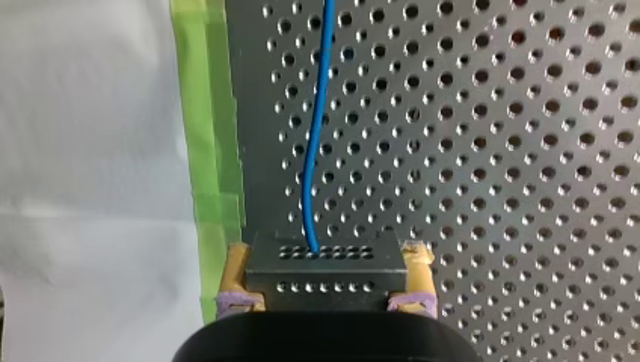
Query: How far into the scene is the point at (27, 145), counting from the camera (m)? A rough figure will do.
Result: 0.40 m.
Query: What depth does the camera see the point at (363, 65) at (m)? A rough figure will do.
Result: 0.29 m.
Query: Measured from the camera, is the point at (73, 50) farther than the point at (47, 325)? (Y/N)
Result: N.
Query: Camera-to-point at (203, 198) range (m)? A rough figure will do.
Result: 0.35 m.
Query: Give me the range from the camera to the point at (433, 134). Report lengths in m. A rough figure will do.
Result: 0.29 m.
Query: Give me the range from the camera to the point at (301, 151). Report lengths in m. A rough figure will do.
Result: 0.33 m.
